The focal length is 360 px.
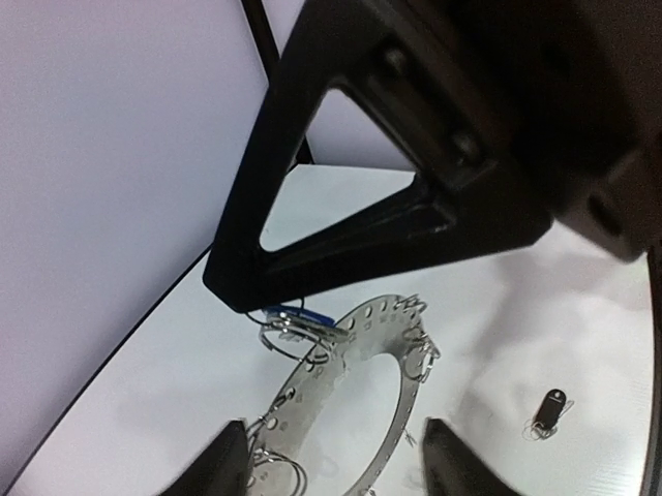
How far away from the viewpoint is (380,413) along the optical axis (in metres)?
0.336

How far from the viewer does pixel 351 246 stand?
8.0cm

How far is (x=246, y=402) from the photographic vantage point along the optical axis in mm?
386

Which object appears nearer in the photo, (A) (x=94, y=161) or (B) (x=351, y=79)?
(B) (x=351, y=79)

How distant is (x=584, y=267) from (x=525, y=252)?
0.290ft

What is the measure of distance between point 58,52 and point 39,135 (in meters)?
0.126

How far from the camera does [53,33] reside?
0.337m

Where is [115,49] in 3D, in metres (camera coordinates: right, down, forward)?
(-0.323, -0.312, 0.427)

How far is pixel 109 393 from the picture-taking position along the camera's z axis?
440 mm

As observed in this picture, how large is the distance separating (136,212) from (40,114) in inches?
9.01

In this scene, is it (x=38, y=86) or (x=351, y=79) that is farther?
(x=38, y=86)

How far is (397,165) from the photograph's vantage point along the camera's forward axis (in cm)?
71.0

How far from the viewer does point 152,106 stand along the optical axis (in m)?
0.512

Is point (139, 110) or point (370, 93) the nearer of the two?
point (370, 93)

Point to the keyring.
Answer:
(316, 374)

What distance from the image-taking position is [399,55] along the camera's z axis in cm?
5.4

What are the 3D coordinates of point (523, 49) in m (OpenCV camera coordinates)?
(0.030, -0.030, 0.041)

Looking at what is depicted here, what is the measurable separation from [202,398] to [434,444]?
0.395 m
